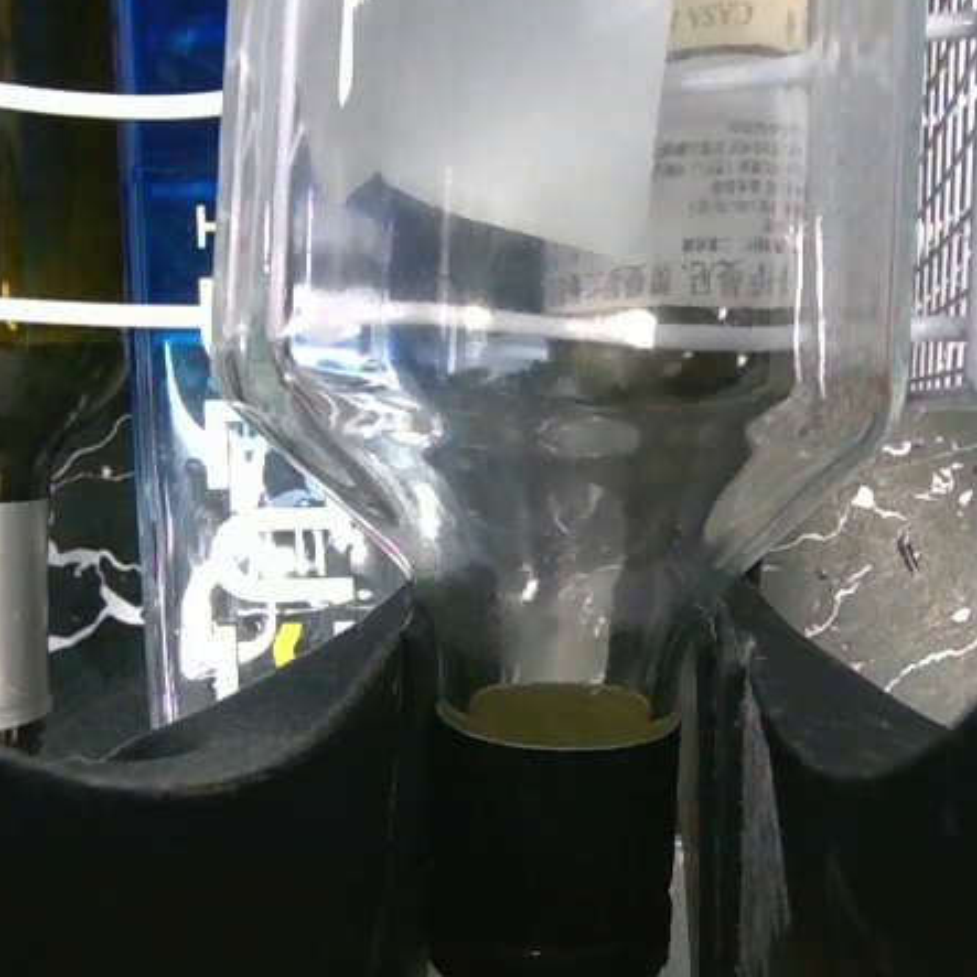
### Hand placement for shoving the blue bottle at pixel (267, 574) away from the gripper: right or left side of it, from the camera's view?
right

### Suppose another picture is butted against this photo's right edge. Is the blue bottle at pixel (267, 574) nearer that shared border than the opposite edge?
no

